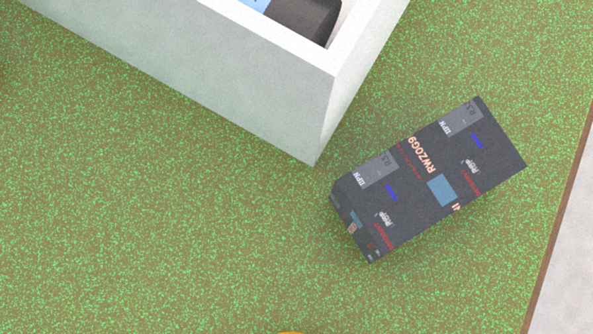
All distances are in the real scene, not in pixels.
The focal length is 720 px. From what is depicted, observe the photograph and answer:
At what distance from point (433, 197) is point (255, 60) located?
0.173m

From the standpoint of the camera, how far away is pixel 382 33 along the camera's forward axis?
52.2 centimetres

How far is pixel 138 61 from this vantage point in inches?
22.79

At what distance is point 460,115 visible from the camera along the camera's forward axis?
52.5cm

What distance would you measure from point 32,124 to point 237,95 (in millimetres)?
193

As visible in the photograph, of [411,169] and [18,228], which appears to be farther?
[18,228]

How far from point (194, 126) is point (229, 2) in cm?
22.4

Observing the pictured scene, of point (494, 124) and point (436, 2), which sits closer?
point (494, 124)

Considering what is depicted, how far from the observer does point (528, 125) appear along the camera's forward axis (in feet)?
1.974

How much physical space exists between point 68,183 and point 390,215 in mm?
260

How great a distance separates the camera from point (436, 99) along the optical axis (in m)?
0.604

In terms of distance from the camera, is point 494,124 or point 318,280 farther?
point 318,280

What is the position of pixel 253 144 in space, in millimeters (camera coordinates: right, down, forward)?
(-35, -19, 591)

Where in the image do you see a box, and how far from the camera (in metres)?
(424,179), 0.514 metres

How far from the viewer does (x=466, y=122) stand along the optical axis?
524mm

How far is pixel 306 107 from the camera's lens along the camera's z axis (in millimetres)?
448

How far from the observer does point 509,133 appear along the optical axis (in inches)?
23.61

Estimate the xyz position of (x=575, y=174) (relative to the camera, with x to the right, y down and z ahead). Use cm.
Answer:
(59.5, 1.6, 154.0)
